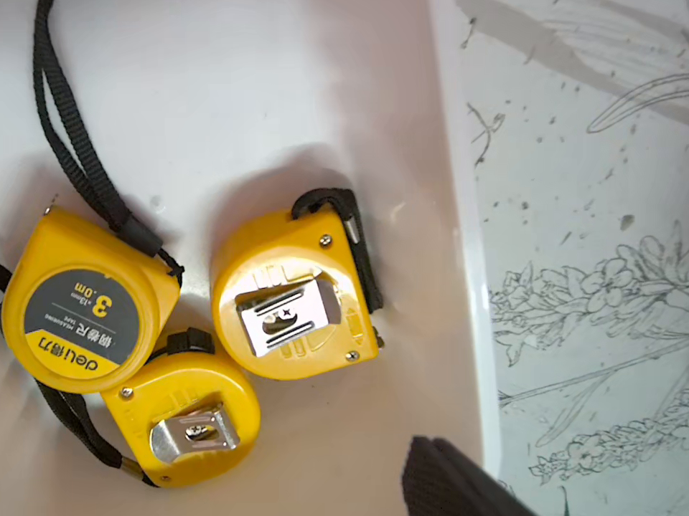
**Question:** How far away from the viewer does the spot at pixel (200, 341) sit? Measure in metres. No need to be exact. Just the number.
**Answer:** 0.18

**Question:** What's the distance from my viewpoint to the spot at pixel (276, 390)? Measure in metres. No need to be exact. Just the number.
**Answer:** 0.22

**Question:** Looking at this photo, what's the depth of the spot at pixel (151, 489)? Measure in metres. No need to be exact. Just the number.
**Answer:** 0.19

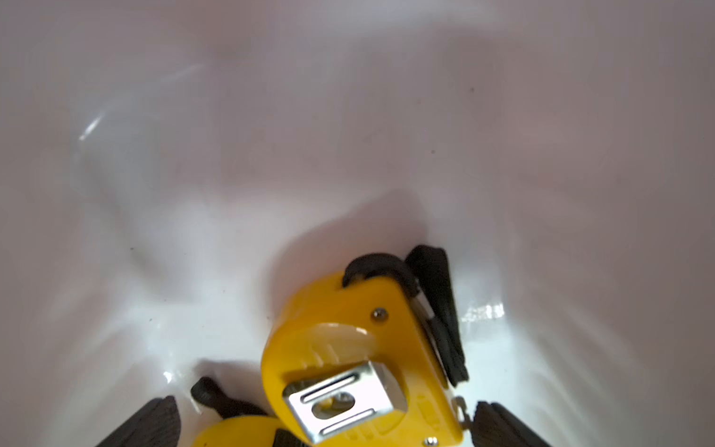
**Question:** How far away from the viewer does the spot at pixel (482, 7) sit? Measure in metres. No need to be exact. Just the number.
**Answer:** 0.08

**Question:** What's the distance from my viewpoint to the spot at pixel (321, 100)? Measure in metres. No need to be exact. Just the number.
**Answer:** 0.09

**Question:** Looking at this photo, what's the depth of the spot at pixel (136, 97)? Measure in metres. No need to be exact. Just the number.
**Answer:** 0.09

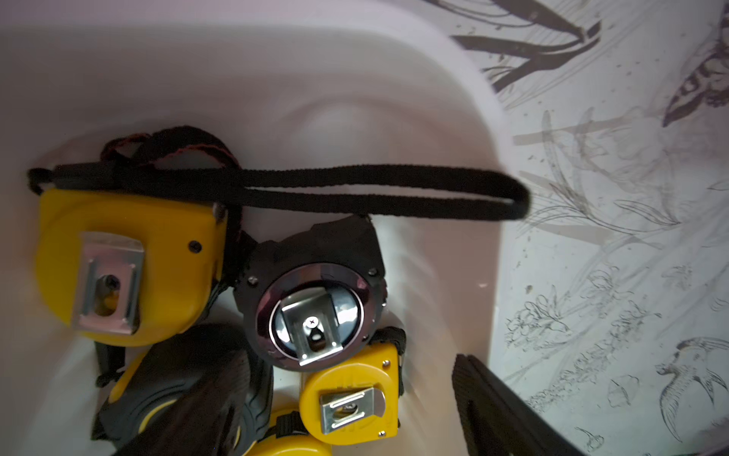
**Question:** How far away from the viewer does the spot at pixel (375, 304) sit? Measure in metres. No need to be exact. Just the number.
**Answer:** 0.11

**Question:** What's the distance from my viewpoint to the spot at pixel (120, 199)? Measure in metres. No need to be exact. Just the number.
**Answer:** 0.09

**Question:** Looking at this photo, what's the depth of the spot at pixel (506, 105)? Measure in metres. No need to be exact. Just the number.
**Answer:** 0.13

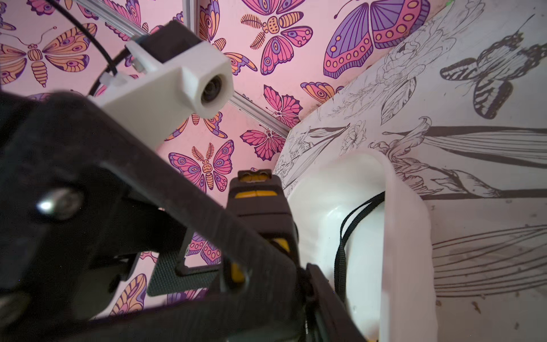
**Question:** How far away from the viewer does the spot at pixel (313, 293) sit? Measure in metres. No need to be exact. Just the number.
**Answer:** 0.07

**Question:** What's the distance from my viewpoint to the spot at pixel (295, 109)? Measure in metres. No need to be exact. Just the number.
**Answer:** 0.66

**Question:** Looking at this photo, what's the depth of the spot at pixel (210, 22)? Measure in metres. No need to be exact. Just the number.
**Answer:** 0.51

